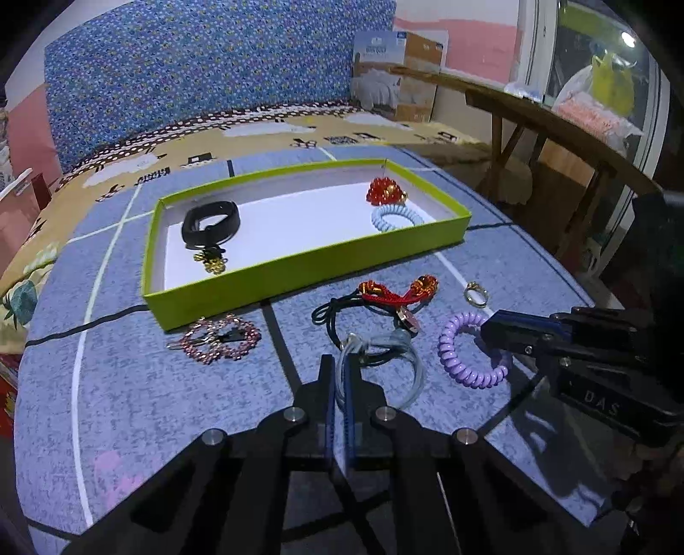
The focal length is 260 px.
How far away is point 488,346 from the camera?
0.144 metres

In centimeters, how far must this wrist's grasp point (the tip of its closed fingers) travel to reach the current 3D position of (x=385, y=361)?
3.4

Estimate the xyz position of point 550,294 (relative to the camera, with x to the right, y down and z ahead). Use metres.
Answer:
(0.217, 0.001, 0.205)

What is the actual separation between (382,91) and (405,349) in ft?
4.534

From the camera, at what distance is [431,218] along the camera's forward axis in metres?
0.269

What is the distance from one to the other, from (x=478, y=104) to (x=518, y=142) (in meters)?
0.746

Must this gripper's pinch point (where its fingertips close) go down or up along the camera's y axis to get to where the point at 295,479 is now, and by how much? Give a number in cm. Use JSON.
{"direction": "down", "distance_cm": 5.1}

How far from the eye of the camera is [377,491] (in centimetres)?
9.6

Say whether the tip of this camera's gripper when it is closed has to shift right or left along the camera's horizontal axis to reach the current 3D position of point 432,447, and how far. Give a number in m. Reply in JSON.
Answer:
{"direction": "right", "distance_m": 0.028}

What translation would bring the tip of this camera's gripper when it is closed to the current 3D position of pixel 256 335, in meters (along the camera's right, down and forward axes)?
(-0.049, -0.010, 0.021)

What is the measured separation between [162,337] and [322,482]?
130mm

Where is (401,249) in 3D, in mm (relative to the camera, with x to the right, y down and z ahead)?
(50, -35, 202)

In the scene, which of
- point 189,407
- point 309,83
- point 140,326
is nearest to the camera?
point 189,407

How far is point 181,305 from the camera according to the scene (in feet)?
0.454

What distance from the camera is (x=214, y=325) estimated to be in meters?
0.145

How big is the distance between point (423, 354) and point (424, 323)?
25mm

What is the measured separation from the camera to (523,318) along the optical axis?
13.4cm

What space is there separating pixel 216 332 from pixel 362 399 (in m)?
0.100

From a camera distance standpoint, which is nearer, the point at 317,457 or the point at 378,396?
the point at 317,457

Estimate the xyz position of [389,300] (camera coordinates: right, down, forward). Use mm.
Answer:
(33, 4, 170)

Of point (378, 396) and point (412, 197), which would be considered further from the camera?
point (412, 197)

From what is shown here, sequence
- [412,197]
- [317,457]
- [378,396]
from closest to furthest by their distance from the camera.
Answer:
[317,457] < [378,396] < [412,197]

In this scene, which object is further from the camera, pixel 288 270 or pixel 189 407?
pixel 288 270

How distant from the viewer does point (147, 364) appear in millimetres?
128

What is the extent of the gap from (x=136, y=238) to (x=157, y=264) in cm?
9.3

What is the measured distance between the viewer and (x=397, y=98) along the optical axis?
99.3cm

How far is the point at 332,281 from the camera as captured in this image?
0.618ft
